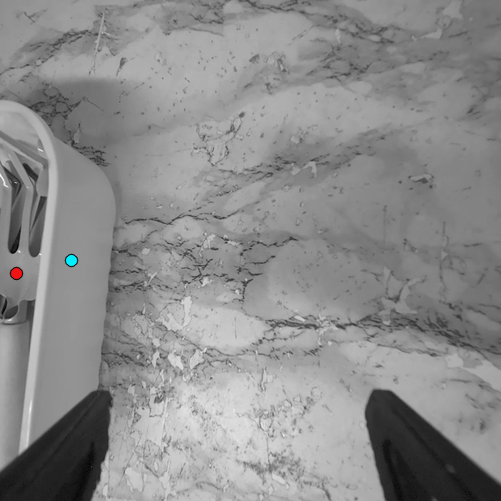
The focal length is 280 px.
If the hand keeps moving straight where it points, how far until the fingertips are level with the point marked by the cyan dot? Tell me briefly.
Roughly 75 millimeters ahead of the tips.
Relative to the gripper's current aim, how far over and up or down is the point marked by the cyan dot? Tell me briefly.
Move 90 millimeters left and 13 millimeters up.
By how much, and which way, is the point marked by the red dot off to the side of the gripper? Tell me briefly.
It comes to 156 millimeters left.
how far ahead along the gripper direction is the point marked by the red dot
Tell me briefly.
Around 109 millimeters forward.
